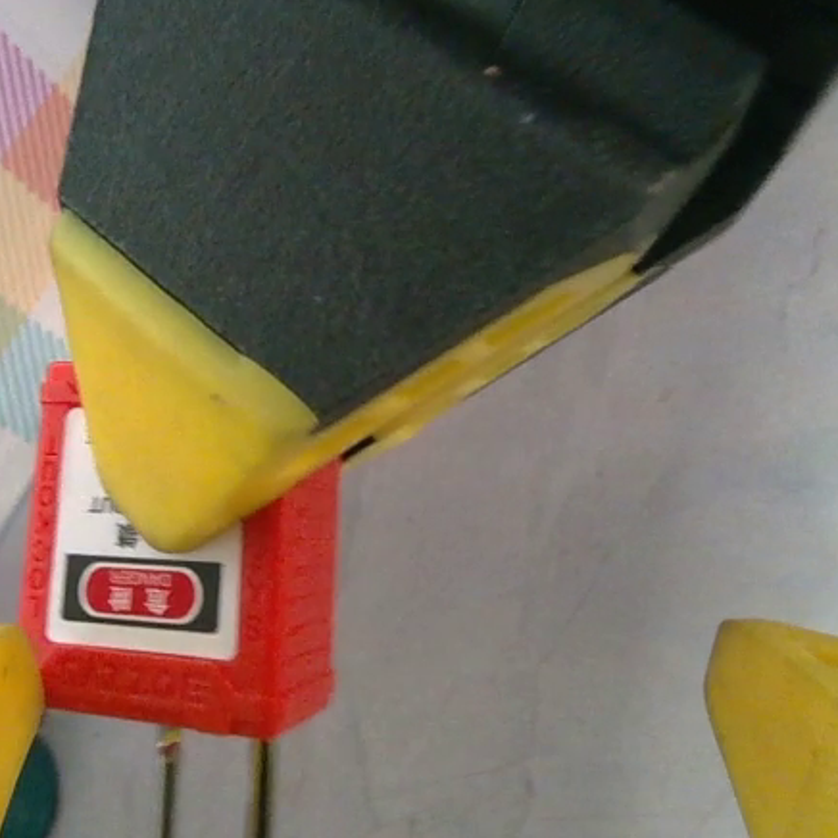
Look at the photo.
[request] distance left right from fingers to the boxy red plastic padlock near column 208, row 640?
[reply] left by 0.7 in
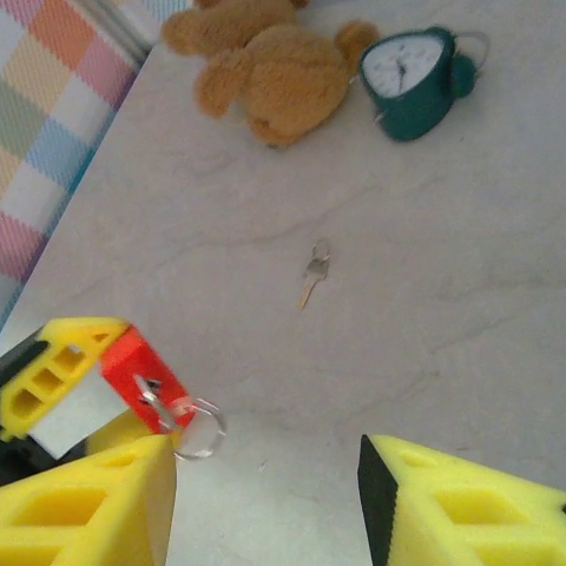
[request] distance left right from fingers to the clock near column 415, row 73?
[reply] right by 5.2 in
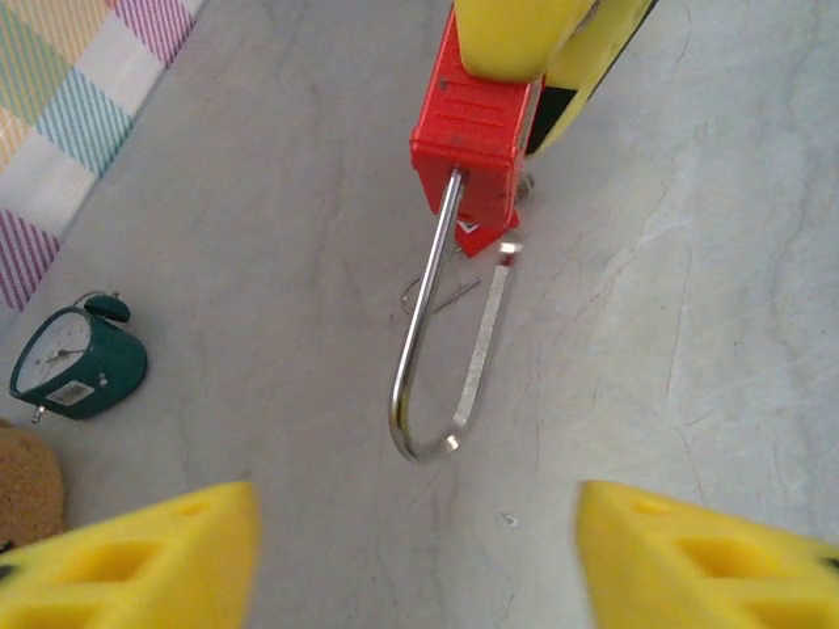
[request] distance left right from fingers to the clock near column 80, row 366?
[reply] left by 9.9 in
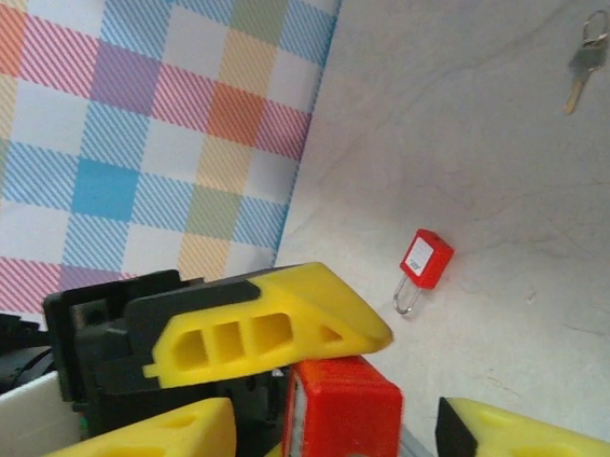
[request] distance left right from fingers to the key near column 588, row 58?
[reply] right by 7.3 in
